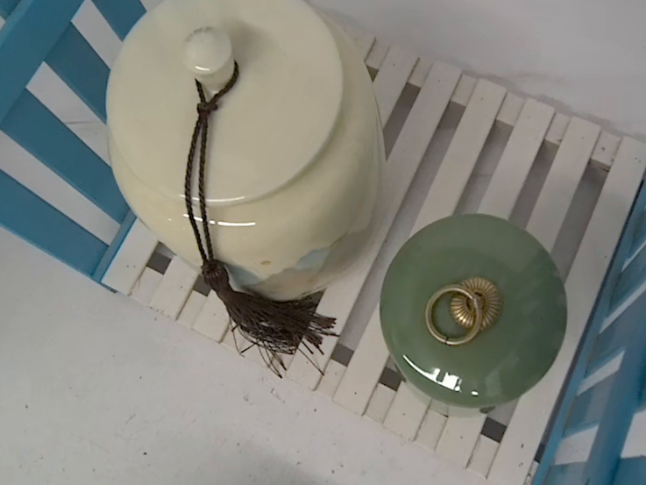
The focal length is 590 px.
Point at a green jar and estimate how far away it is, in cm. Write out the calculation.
Position in the image: (472, 281)
Endpoints: (435, 221), (511, 399)
Span in pixels = sqrt((511 - 435)^2 + (399 - 221)^2) = 194 px
True span: about 7.9 cm
Distance from the camera = focal length * true span / span in pixels = 590 * 7.9 / 194 = 24.0 cm
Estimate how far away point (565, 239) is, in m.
0.360
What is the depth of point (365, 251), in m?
0.359
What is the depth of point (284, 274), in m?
0.288
